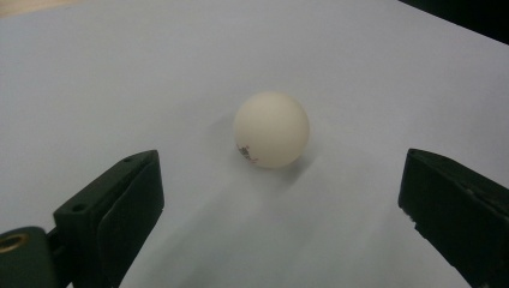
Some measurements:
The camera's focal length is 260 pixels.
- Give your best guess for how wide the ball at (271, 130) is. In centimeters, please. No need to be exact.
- 4 centimeters
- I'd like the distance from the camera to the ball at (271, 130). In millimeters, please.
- 122 millimeters
